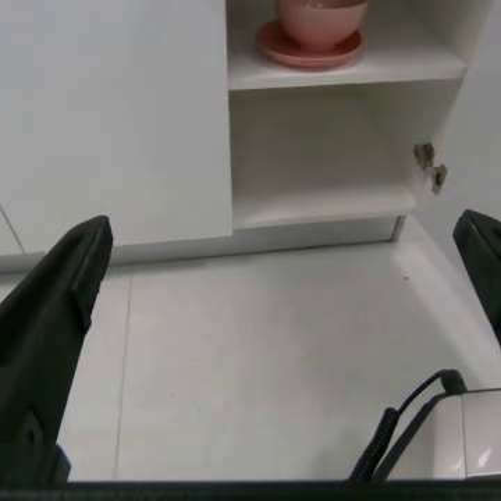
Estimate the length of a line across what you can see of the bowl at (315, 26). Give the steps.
True span ≈ 11.8 cm
Edges: (281, 26), (359, 26)
Apparent span = 359 − 281 = 78 px
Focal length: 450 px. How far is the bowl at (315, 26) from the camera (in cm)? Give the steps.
Distance = focal length × true span / apparent span = 450 × 11.8 / 78 = 68.1 cm
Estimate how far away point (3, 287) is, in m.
0.875
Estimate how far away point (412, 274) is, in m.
0.910
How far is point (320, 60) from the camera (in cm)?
66.6
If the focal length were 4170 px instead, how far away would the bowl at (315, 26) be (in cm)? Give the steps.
Distance = focal length × true span / apparent span = 4170 × 11.8 / 78 = 630.8 cm
